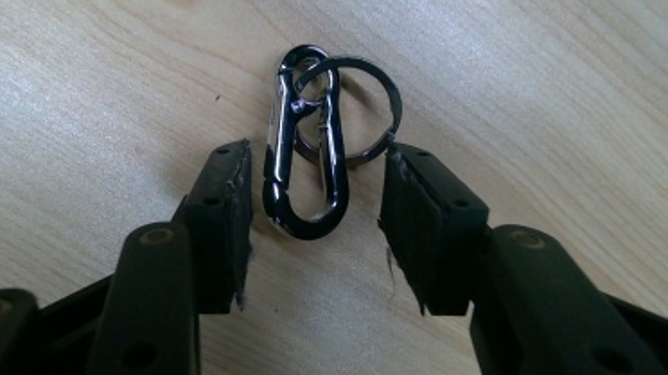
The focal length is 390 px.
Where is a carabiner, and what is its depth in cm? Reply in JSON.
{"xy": [293, 108], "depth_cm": 8.6}
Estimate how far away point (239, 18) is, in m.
0.101
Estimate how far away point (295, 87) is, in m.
0.094
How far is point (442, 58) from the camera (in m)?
0.109
